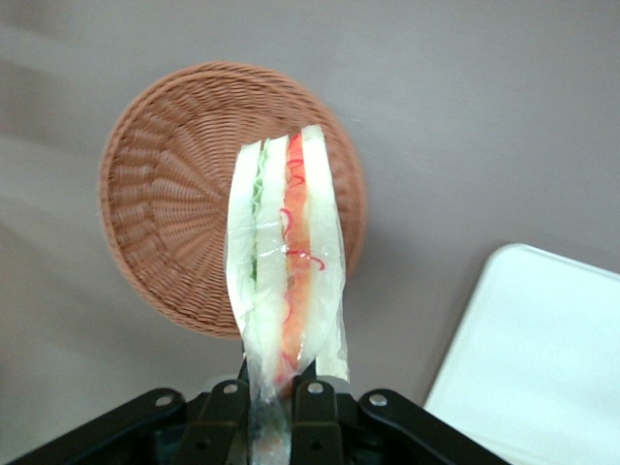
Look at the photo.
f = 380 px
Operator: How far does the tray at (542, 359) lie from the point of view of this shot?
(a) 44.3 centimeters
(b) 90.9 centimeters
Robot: a
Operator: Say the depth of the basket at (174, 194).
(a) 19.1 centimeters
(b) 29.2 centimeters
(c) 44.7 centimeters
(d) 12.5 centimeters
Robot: c
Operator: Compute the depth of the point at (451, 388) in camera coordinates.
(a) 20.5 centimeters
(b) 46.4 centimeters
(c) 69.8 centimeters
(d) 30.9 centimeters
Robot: b
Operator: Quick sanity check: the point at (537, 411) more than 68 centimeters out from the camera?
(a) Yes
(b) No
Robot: b
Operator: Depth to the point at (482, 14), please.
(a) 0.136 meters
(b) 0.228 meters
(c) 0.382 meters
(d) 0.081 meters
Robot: c
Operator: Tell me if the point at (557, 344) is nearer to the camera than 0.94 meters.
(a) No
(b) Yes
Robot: b
